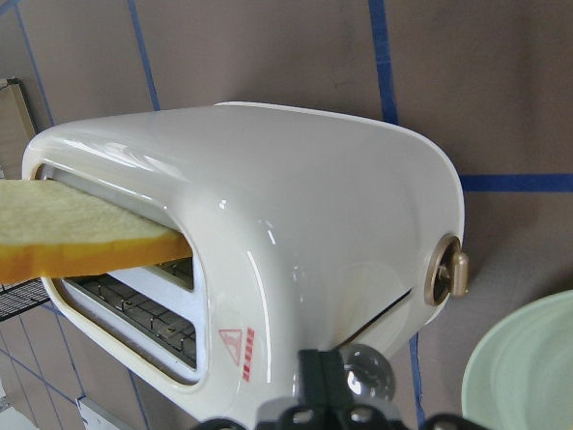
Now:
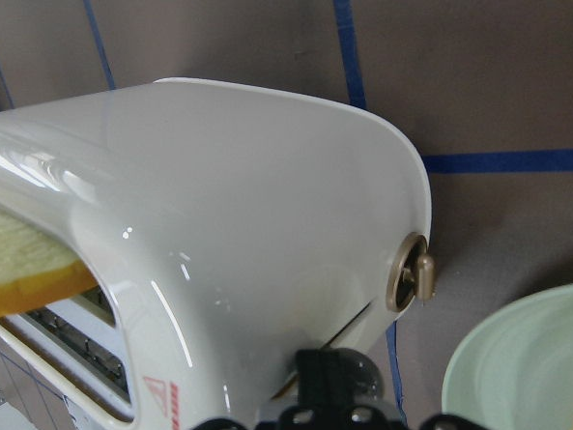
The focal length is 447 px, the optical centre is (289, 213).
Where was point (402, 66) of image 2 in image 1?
[433, 98]
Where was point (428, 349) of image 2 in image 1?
[448, 349]
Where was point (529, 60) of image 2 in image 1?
[545, 98]
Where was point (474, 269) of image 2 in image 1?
[493, 276]
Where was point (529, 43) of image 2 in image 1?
[545, 83]
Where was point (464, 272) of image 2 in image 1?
[483, 279]
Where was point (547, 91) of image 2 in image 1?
[560, 124]
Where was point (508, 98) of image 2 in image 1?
[526, 128]
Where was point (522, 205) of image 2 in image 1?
[536, 220]
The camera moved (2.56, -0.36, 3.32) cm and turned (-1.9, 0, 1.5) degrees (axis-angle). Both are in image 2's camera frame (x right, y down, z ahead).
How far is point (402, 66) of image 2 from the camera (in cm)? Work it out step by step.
Same point in image 1: (433, 98)
Lens distortion: small
Without the rotation = (433, 98) rotated by (1.9, 0, -1.5) degrees = (431, 78)
Shift in x = 431 - 402 = 29 px
Pixels from centre = 431 - 289 = 142 px
Depth = (focal length * move right - pixels from centre * move ahead) / shift = (447 * 2.56 - 142 * 3.32) / 29 = (1144.32 - 471.44) / 29 = 672.88 / 29 = 23.2 cm
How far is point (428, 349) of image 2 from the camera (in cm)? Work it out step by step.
Same point in image 1: (448, 349)
Lens distortion: small
Without the rotation = (448, 349) rotated by (1.9, 0, -1.5) degrees = (450, 329)
Shift in x = 450 - 428 = 22 px
Pixels from centre = 450 - 289 = 161 px
Depth = (focal length * move right - pixels from centre * move ahead) / shift = (447 * 2.56 - 161 * 3.32) / 22 = (1144.32 - 534.52) / 22 = 609.8 / 22 = 27.7 cm
